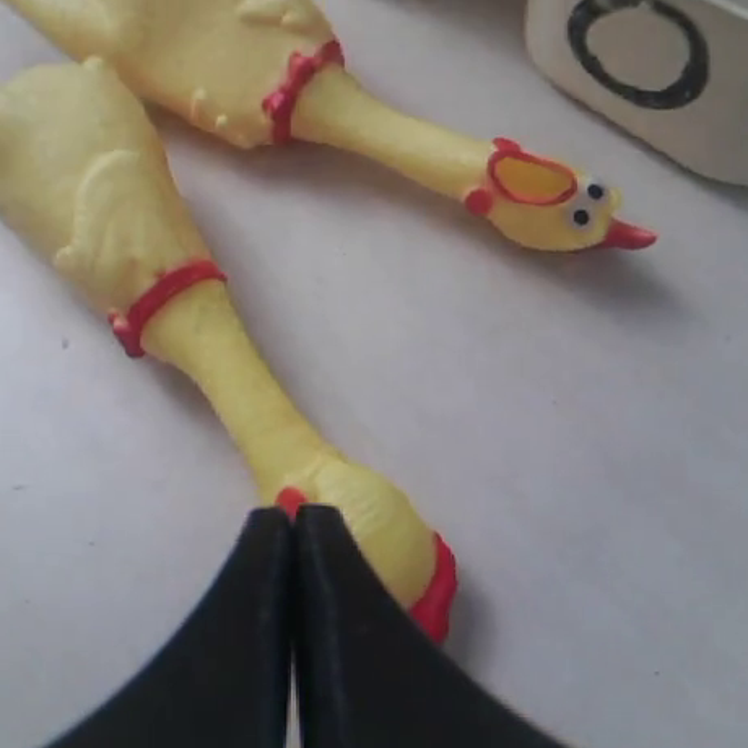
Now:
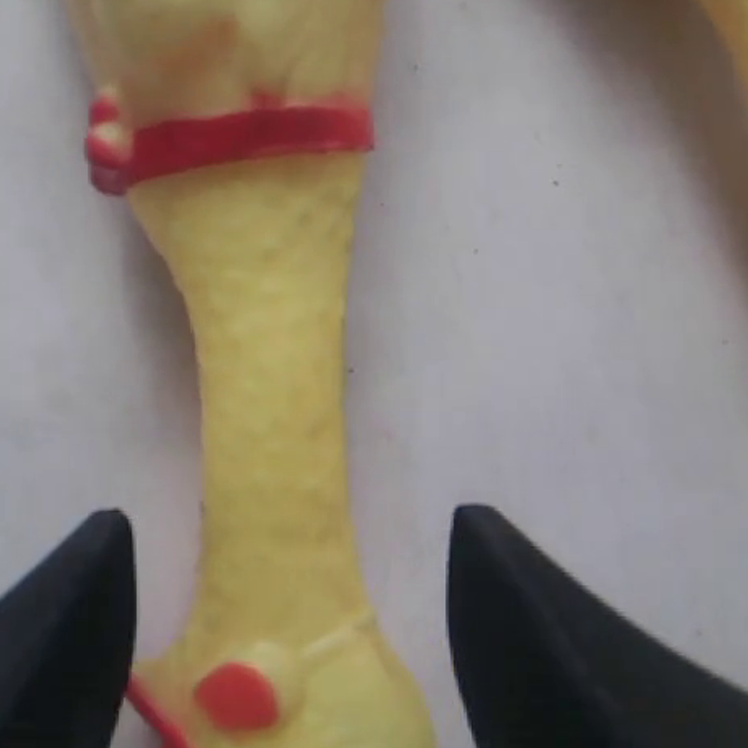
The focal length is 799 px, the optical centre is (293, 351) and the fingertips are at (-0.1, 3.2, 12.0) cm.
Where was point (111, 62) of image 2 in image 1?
[106, 300]
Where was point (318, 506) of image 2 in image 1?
[278, 413]
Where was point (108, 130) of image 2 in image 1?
[117, 322]
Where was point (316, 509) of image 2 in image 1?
[277, 415]
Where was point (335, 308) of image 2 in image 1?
[240, 336]
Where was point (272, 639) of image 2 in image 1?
[290, 473]
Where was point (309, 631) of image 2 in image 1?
[304, 463]
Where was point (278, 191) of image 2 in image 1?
[186, 304]
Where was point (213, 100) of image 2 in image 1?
[143, 286]
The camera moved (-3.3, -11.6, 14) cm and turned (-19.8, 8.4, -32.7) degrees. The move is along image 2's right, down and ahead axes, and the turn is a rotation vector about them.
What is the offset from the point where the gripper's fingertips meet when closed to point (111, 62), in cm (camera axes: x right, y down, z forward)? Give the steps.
Same point in image 1: (106, 300)
Lens distortion: small
Corrected for the turn = (106, 300) rotated by (19.8, -8.4, 32.7) degrees = (107, -139)
Parallax in y = -139 - 62 = -201 px
Pixels from centre = -139 - 351 = -490 px
Depth = (focal length * move down - pixels from centre * move ahead) / parallax = (799 * (-11.6) - (-490) * 14) / (-201) = (-9268.4 - (-6860)) / (-201) = -2408.4 / (-201) = 12.0 cm
Right of the camera = (x - centre x) * depth / focal length = (111 - 293) * 12.0 / 799 = -2.7 cm
Down from the camera = (y - centre y) * depth / focal length = (62 - 351) * 12.0 / 799 = -4.3 cm
From the fingertips = (right, down, depth) - fingertips = (-2.7, -4.3, 12.0) - (-0.1, 3.2, 12.0) = (-2.6, -7.5, 0.0) cm
Is that point where the fingertips would close? no
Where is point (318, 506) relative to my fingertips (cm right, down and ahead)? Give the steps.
Same point in image 1: (278, 413)
Lens distortion: small
Corrected for the turn = (278, 413) rotated by (19.8, -8.4, 32.7) degrees = (210, 92)
Parallax in y = 92 - 506 = -414 px
Pixels from centre = 92 - 351 = -259 px
Depth = (focal length * move down - pixels from centre * move ahead) / parallax = (799 * (-11.6) - (-259) * 14) / (-414) = (-9268.4 - (-3626)) / (-414) = -5642.4 / (-414) = 13.6 cm
Right of the camera = (x - centre x) * depth / focal length = (318 - 293) * 13.6 / 799 = 0.4 cm
Down from the camera = (y - centre y) * depth / focal length = (506 - 351) * 13.6 / 799 = 2.6 cm
From the fingertips = (right, down, depth) - fingertips = (0.4, 2.6, 13.6) - (-0.1, 3.2, 12.0) = (0.5, -0.6, 1.6) cm
Is that point where the fingertips would close? no
